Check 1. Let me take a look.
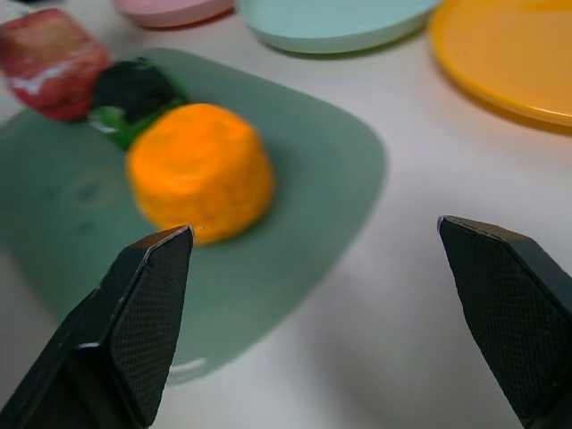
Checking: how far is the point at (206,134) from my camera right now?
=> 6.5 inches
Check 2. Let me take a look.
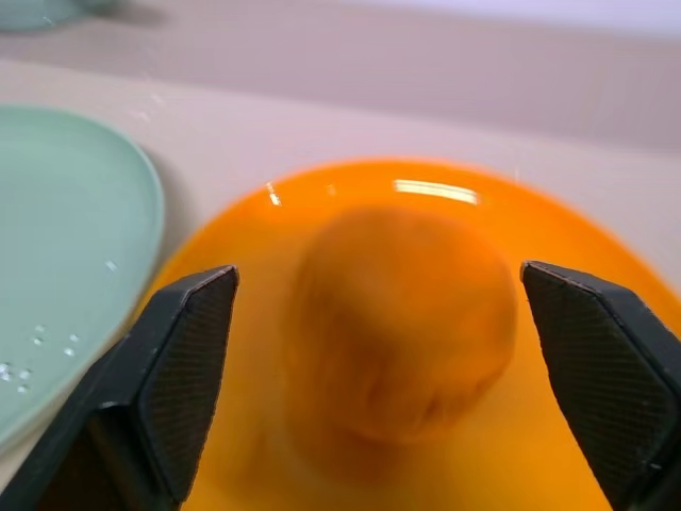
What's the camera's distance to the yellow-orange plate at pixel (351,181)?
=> 7.9 inches
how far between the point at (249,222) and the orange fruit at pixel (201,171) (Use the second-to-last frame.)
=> 1.5 inches
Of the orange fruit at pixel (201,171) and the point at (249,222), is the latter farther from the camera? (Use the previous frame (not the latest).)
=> yes
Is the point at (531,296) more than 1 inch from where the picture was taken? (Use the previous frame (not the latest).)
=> yes
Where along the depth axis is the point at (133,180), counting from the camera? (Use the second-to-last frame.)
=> 6.6 inches
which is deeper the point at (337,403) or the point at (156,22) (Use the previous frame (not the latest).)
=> the point at (156,22)
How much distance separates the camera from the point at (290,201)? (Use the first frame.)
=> 8.0 inches
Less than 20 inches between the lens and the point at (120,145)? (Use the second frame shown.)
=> yes
